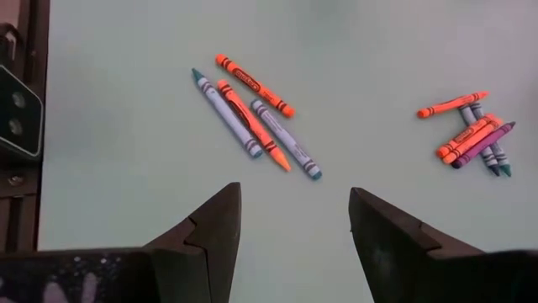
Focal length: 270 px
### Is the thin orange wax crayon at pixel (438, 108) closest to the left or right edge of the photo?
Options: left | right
right

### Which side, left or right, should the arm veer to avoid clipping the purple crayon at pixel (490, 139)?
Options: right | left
left

